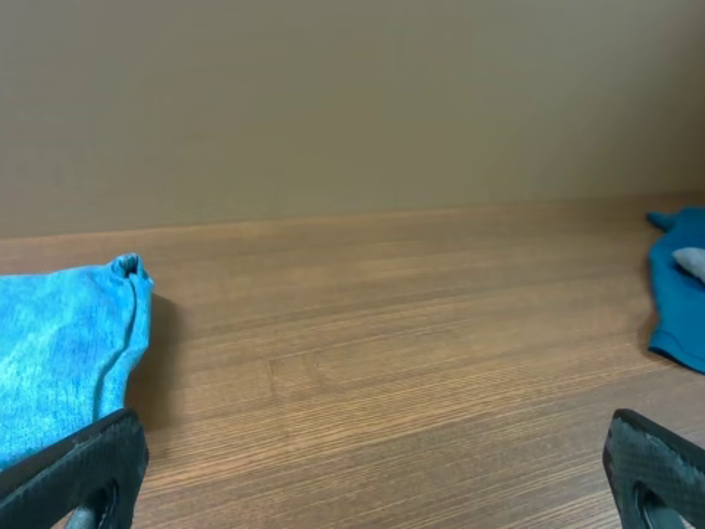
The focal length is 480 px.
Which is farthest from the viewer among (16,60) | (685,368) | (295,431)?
(16,60)

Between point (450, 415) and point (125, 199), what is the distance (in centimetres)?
43.6

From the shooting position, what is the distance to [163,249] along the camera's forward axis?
53.8 centimetres

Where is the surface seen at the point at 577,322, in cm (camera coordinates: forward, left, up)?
(45.9, -22.3, -5.7)

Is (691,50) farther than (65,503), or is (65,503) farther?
(691,50)

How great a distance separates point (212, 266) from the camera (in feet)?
1.678

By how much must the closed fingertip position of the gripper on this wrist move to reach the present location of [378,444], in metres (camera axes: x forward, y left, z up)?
(0.221, -0.013, -0.086)

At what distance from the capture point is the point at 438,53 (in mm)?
583

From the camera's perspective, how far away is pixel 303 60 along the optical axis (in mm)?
542

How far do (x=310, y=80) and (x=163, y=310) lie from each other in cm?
30.5

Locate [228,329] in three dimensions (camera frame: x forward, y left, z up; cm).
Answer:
(41.8, 10.6, -5.6)

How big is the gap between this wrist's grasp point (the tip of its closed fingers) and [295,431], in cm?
24.5

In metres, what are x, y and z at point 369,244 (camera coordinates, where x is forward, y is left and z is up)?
(0.582, -0.021, 0.024)

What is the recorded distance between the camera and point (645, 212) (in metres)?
0.754

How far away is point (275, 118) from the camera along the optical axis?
0.566 meters

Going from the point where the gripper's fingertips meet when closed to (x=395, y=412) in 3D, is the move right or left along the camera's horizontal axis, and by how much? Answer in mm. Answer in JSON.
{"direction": "right", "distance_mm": 27}

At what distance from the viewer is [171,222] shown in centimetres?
59.1

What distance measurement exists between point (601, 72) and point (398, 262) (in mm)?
430

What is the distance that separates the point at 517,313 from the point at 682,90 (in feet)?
1.836

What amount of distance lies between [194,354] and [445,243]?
1.114 ft

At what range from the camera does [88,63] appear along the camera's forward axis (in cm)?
48.4

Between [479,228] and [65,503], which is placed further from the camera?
[479,228]

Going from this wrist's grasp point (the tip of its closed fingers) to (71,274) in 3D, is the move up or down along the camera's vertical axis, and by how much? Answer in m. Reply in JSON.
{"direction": "up", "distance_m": 0.026}

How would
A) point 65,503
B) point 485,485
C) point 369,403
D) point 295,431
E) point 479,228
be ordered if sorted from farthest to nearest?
point 479,228 > point 369,403 > point 295,431 > point 485,485 > point 65,503

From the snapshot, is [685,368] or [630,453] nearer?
[630,453]

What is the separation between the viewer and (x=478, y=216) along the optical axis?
684mm

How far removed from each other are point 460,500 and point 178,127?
467 mm
